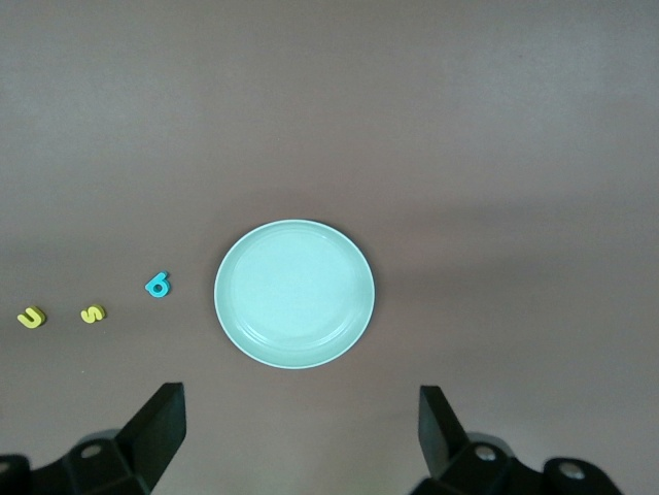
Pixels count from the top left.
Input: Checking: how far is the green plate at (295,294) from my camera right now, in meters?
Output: 0.515
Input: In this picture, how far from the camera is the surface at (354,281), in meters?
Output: 0.511
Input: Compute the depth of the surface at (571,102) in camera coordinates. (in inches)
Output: 18.7
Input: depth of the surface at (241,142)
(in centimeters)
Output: 46.7
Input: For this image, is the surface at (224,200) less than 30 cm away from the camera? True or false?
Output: false
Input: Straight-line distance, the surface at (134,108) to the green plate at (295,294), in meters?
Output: 0.288
